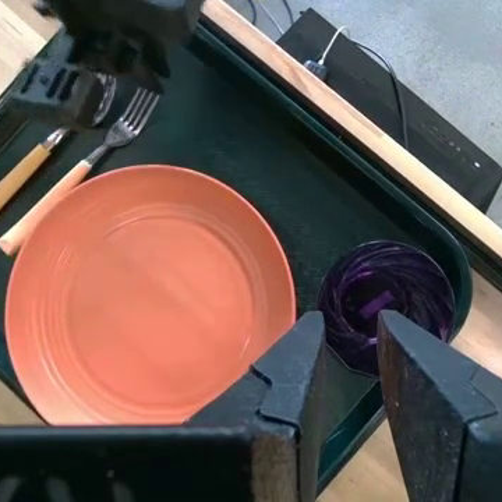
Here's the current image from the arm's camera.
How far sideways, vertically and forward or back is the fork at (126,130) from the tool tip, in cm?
19 cm left, 1 cm up and 34 cm forward.

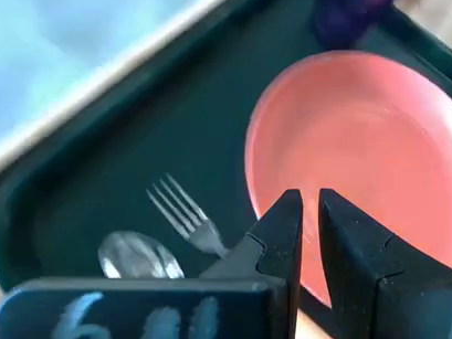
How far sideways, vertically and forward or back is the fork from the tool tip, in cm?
9 cm left, 10 cm down and 15 cm forward.

